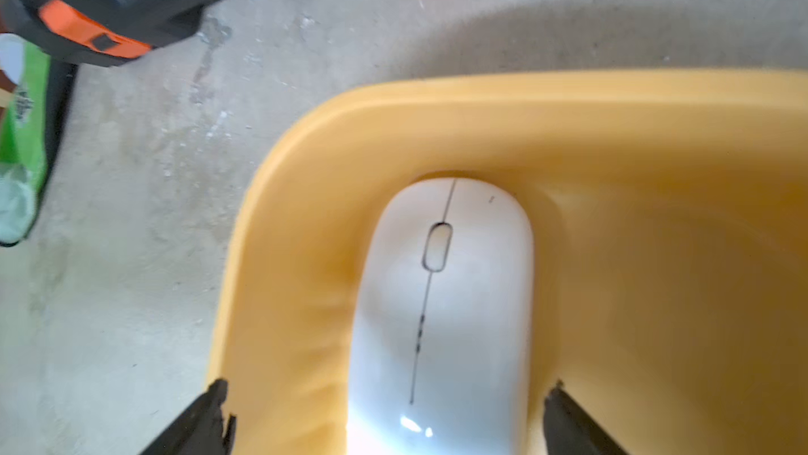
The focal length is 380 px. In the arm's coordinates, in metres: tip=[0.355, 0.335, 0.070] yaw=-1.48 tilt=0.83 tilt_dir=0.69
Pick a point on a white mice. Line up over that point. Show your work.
White mice: at (443, 313)
Spot straight below the gripper: (420, 390)
Gap right in the image ≈ 0.007 m
Gap up in the image ≈ 0.020 m
Image right, in the arm's axes = (cos(yaw), sin(yaw)) = (cos(-1.48), sin(-1.48)) = (0.091, -0.996)
Image up, in the arm's axes = (-sin(yaw), cos(yaw)) = (0.996, 0.091)
Move = gap right × image right + gap up × image up = 0.007 × (0.091, -0.996) + 0.020 × (0.996, 0.091) = (0.021, -0.005) m
Target = tip + move = (0.355, 0.335) + (0.021, -0.005) = (0.376, 0.330) m
Distance to move = √(0.021² + (-0.005)²) = 0.022 m
Lined up to begin with (within 0.02 m)? 0.022 ≥ 0.02, so no
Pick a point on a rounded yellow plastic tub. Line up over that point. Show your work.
Rounded yellow plastic tub: at (745, 291)
Spot straight below the gripper: (420, 390)
Gap right in the image ≈ 0.083 m
Gap up in the image ≈ 0.028 m
Image right, in the arm's axes = (cos(yaw), sin(yaw)) = (cos(-1.48), sin(-1.48)) = (0.091, -0.996)
Image up, in the arm's axes = (-sin(yaw), cos(yaw)) = (0.996, 0.091)
Move = gap right × image right + gap up × image up = 0.083 × (0.091, -0.996) + 0.028 × (0.996, 0.091) = (0.035, -0.080) m
Target = tip + move = (0.355, 0.335) + (0.035, -0.080) = (0.390, 0.255) m
Distance to move = √(0.035² + (-0.080)²) = 0.087 m
Lined up to begin with (within 0.02 m)? 0.087 ≥ 0.02, so no
